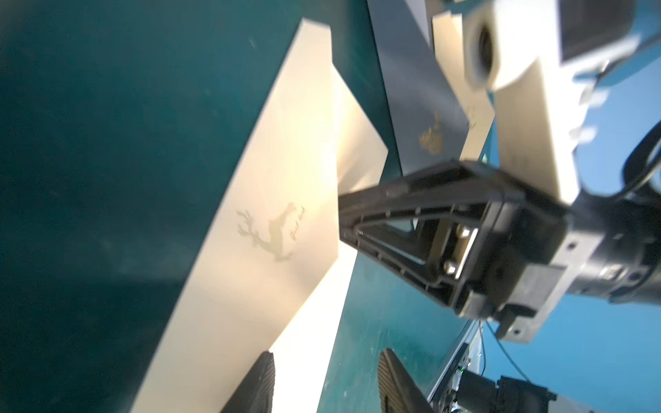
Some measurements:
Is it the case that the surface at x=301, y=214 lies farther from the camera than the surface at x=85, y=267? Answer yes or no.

yes

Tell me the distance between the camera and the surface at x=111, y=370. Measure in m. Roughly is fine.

0.08

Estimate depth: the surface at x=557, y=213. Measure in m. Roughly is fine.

0.09

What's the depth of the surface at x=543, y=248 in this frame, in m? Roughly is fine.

0.10

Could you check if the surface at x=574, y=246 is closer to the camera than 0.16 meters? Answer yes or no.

yes

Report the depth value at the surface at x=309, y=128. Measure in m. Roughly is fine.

0.13

